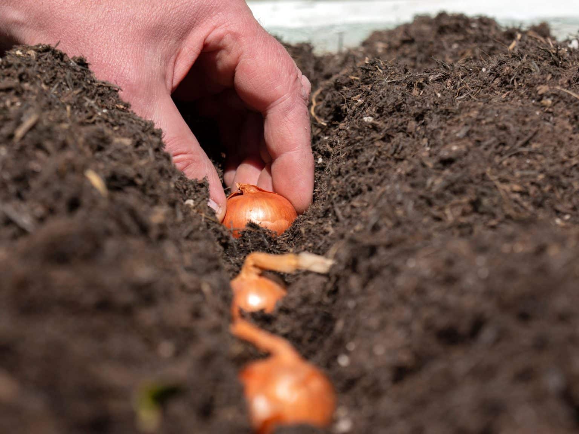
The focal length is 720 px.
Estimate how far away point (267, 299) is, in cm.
20.7
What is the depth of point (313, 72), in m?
0.342
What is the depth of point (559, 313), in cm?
16.5
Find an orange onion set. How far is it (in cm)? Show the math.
Position in the image: (258, 210)
Endpoints: (227, 207), (297, 214)
Apparent size = √((297 - 227)² + (214 - 207)²) = 70 px
Actual size ≈ 2.5 cm
Distance = focal length · actual size / apparent size = 720 · 2.5 / 70 = 25.7 cm
